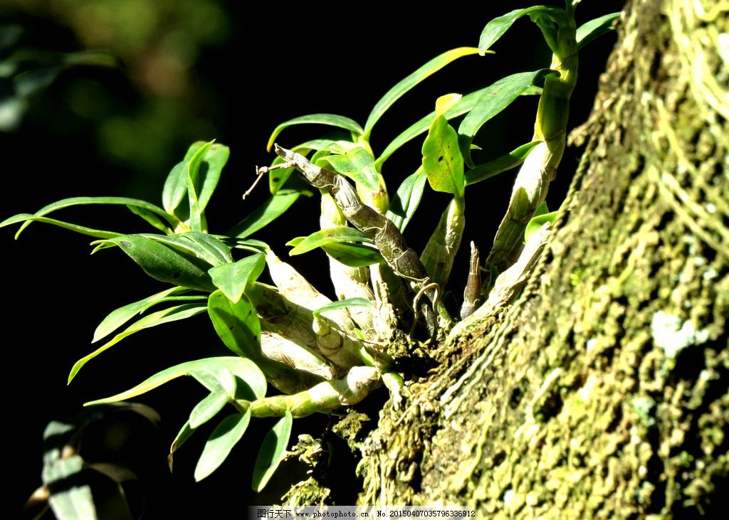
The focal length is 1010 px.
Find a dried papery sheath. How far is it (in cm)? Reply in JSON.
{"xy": [366, 222], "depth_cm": 32.9}
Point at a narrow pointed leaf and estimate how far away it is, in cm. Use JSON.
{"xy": [199, 373], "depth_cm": 31.3}
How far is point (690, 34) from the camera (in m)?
0.242
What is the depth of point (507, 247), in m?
0.351
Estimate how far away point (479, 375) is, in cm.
29.7
